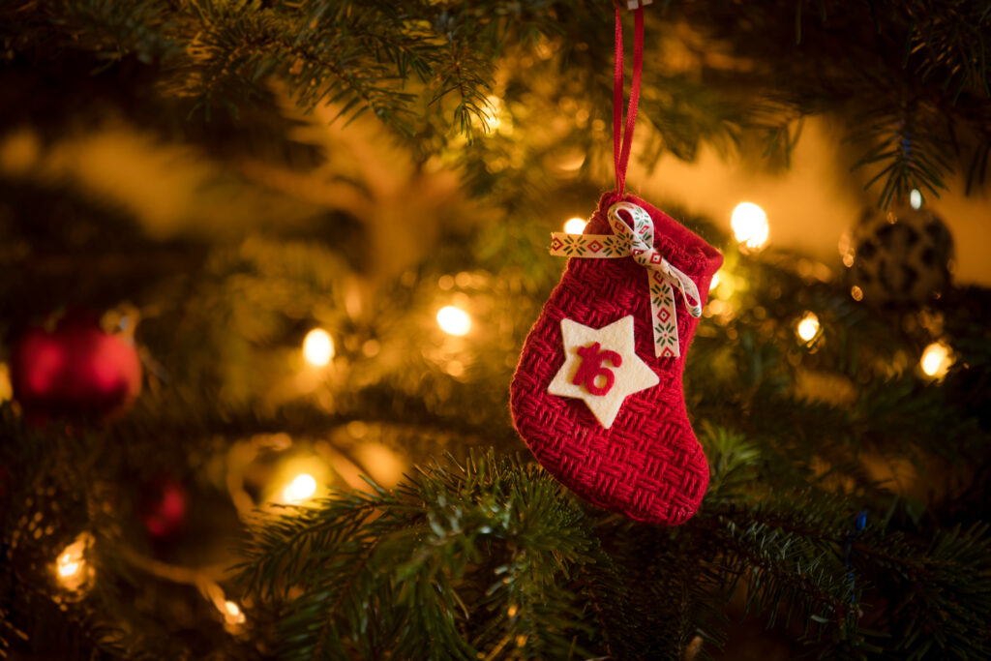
[INFO] the christmas stocking at column 620, row 365 long side (m): 0.102
[INFO] the red bauble at column 75, row 371 aperture needed (m): 0.062
[INFO] the white felt star at column 602, row 367_width (m): 0.034
[INFO] viewer distance to the christmas stocking at column 620, row 365 (m): 0.253
